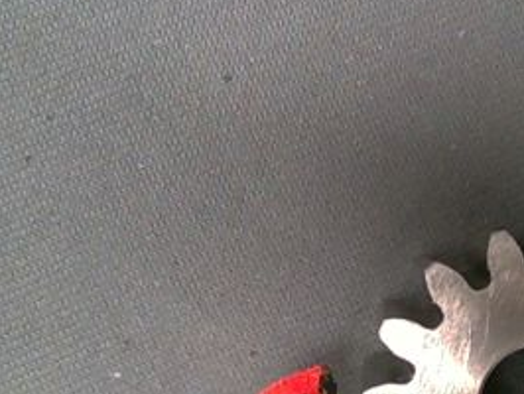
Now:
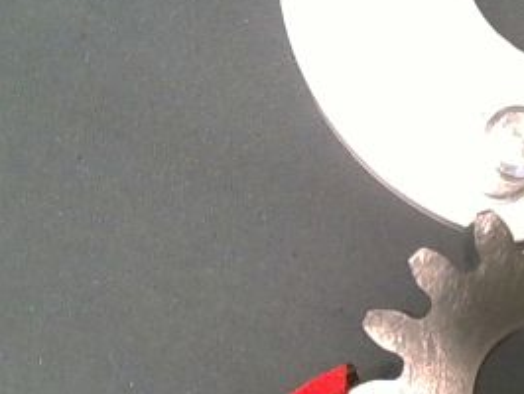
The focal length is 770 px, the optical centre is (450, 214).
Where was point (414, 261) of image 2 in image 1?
moved
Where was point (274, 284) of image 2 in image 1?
out of view
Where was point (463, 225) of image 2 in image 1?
out of view
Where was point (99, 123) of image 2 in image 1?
out of view
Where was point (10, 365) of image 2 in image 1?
[323, 143]
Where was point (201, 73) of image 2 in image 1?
out of view
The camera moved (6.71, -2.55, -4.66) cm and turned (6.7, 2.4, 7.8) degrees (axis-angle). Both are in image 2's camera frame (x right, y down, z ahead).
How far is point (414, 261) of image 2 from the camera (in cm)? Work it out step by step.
Match in image 1: it moved, so can't triangulate
Depth by eye ≈ 8.3 cm
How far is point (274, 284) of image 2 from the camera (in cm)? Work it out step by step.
Match in image 1: out of view, so can't triangulate
Depth by eye ≈ 16.5 cm
